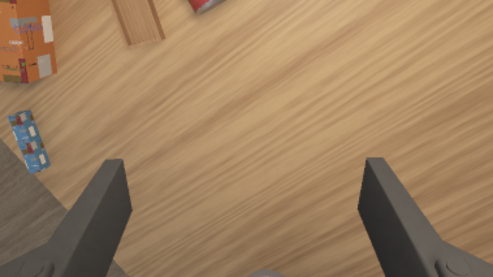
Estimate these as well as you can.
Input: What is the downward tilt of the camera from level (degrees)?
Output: 66°
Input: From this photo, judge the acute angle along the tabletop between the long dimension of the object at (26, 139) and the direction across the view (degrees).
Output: 80°
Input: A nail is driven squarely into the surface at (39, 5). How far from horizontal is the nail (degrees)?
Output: 0°
